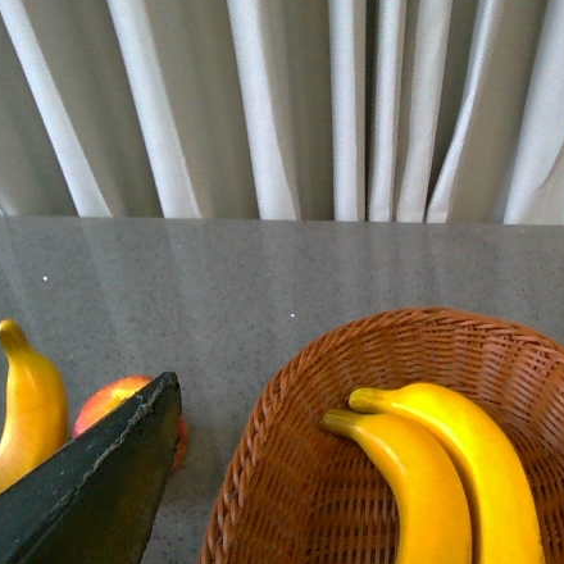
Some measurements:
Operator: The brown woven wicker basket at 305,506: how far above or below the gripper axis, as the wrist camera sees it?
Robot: 20.8 centimetres down
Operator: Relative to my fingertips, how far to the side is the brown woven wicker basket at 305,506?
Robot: 3.6 centimetres left
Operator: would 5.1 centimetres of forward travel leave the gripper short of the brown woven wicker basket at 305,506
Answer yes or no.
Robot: yes
